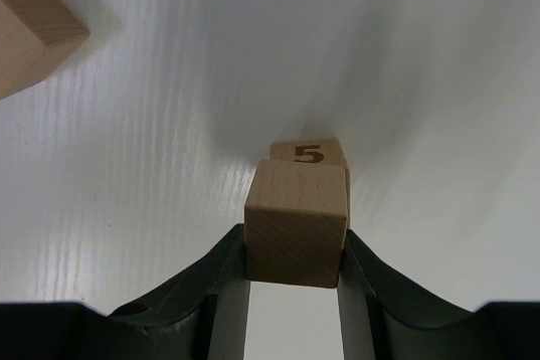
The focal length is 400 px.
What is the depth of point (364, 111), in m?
0.162
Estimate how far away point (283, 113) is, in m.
0.161
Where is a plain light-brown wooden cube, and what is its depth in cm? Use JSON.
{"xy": [298, 227], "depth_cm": 12.0}
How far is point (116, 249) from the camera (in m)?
0.190
